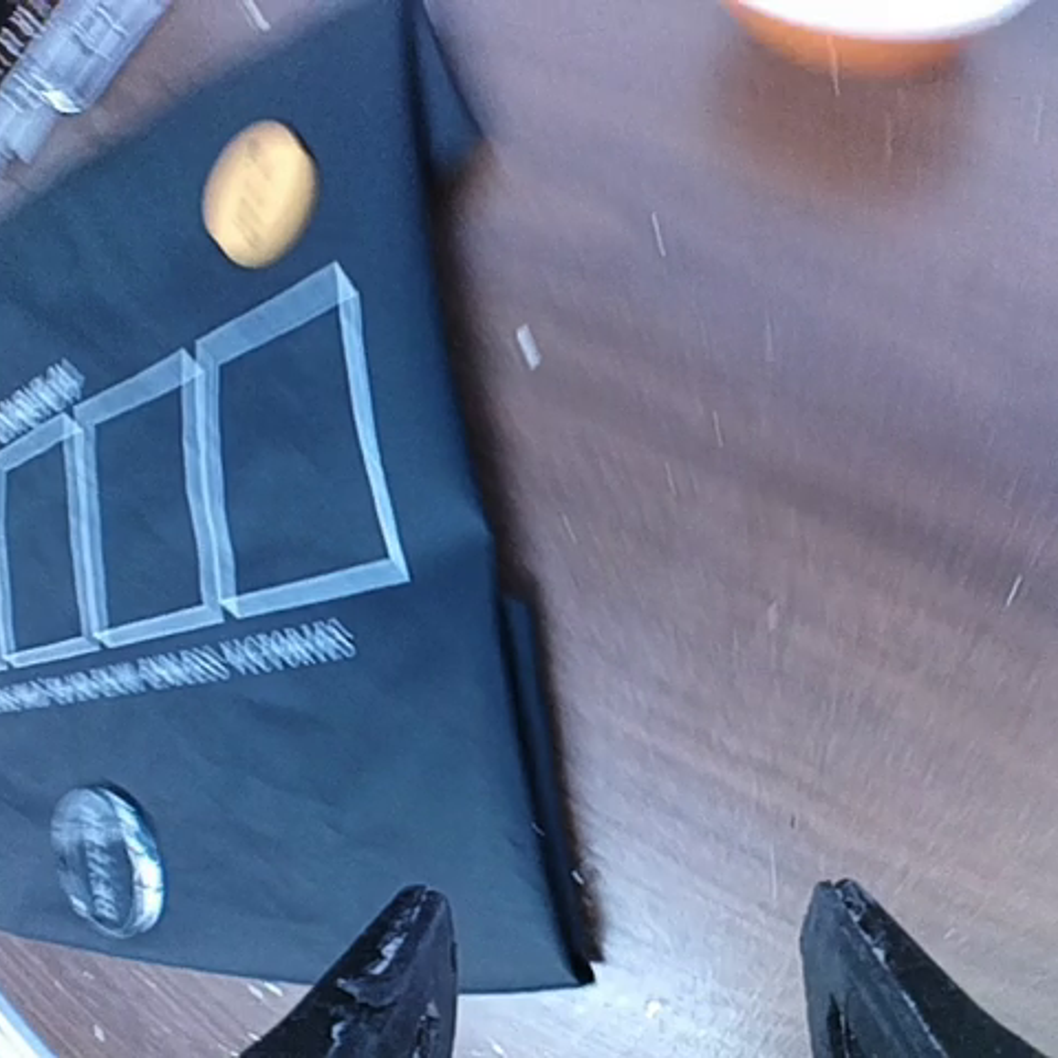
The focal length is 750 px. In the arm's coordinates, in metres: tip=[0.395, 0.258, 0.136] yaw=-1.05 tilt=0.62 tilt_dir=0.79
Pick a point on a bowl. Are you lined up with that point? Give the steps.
Bowl: at (867, 38)
Going straight down, the gripper lands at: (701, 791)
Gap right in the image: about 0.062 m
Gap up in the image: about 0.198 m
Image right, in the arm's axes = (cos(yaw), sin(yaw)) = (cos(-1.05), sin(-1.05)) = (0.498, -0.867)
Image up, in the arm's axes = (-sin(yaw), cos(yaw)) = (0.867, 0.498)
Move = gap right * image right + gap up * image up = 0.062 * (0.498, -0.867) + 0.198 * (0.867, 0.498) = (0.203, 0.045) m
Target = tip + move = (0.395, 0.258) + (0.203, 0.045) = (0.598, 0.303) m
Distance to move = sqrt(0.203^2 + 0.045^2) = 0.208 m
Lined up (within 0.02 m)? 0.208 >= 0.02, so no
